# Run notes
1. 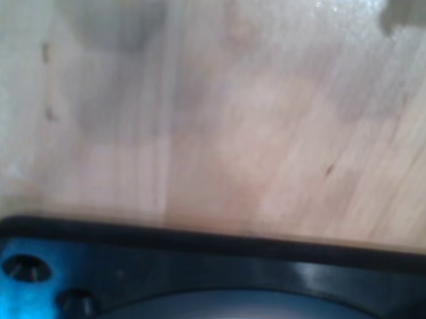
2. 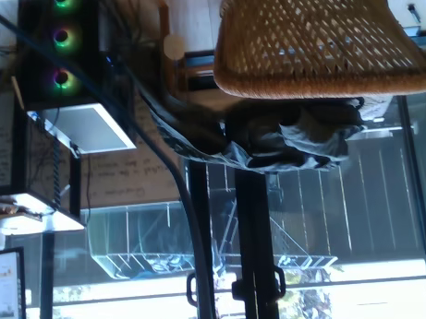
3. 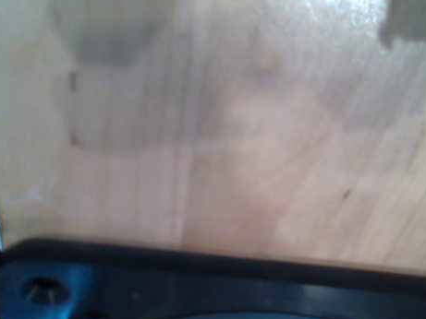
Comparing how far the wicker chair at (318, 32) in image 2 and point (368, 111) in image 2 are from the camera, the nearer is the wicker chair at (318, 32) in image 2.
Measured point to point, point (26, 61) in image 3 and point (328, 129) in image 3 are 5.9 centimeters apart.
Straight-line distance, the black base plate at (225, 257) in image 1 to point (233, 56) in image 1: 5.4 centimeters.
